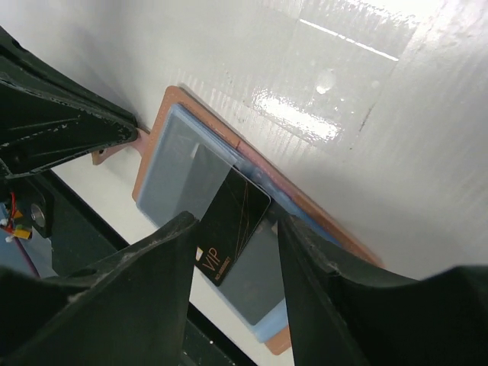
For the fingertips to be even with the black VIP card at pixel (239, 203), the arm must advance 0.020 m.
